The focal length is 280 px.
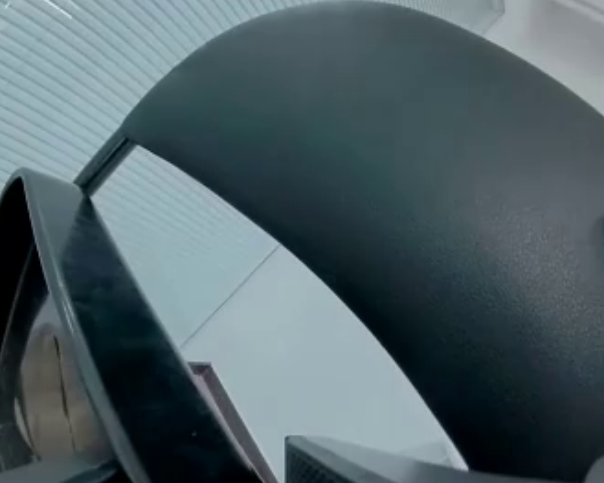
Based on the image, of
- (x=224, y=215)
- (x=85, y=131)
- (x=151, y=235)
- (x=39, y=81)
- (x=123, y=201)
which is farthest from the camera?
(x=224, y=215)

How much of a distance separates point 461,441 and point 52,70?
2.294 feet

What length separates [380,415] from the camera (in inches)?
36.87

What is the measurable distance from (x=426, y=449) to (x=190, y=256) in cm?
109.6

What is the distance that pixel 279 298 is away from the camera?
107.5 centimetres

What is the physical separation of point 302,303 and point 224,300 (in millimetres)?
312

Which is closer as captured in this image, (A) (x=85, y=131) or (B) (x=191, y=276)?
(A) (x=85, y=131)

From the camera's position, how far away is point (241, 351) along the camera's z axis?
1.105 metres

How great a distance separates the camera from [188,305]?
0.944 m

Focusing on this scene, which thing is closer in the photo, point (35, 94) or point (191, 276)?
point (35, 94)

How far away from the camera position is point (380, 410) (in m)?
0.940

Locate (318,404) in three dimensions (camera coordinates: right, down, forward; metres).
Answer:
(0.094, 0.634, 0.992)

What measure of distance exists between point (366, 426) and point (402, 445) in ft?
0.533

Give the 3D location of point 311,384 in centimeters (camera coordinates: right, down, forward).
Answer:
(5.8, 55.4, 101.0)

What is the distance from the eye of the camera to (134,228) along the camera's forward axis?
64.7cm

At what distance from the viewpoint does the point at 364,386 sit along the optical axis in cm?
96.8

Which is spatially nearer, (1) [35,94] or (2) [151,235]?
(1) [35,94]

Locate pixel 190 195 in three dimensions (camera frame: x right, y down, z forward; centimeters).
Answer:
(-29.3, -13.4, 71.7)

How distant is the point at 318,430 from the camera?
0.977 m

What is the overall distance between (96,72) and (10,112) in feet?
0.596

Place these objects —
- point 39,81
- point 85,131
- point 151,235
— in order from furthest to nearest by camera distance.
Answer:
point 151,235
point 85,131
point 39,81

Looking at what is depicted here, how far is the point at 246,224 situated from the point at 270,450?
3.255 feet

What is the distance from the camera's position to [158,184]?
0.637 meters
